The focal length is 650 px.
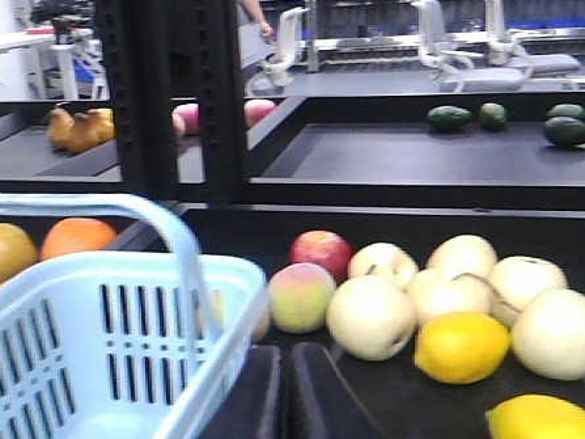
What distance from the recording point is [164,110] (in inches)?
37.84

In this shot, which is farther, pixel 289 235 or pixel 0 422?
pixel 289 235

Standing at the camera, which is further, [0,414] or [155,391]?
[155,391]

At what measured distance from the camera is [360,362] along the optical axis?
0.65 meters

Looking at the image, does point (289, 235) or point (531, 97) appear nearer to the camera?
point (289, 235)

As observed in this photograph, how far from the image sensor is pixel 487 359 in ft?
1.92

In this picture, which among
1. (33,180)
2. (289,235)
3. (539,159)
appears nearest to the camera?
(289,235)

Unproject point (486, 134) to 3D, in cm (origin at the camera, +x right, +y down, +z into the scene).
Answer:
(43.0, -18.9, 145.9)

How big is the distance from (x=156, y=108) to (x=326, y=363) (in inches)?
34.98

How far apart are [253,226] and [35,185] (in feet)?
1.41

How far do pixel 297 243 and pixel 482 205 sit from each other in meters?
0.30

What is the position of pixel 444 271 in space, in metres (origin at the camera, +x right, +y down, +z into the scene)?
(0.158, 0.055, 0.678)

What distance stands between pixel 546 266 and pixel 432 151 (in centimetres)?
70.7

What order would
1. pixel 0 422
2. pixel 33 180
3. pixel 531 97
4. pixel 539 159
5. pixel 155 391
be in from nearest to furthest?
pixel 0 422 → pixel 155 391 → pixel 33 180 → pixel 539 159 → pixel 531 97

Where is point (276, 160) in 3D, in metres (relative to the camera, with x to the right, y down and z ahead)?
(-0.033, -0.121, 1.337)

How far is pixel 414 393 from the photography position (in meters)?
0.59

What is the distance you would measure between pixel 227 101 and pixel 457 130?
78.3cm

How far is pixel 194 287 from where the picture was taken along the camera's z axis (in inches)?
14.66

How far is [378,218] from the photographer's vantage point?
84.6 centimetres

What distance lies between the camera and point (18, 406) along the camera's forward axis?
48.6 cm

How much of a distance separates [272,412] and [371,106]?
157.7 cm

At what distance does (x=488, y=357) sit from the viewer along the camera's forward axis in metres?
0.58

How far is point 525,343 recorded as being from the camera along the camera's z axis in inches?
23.17
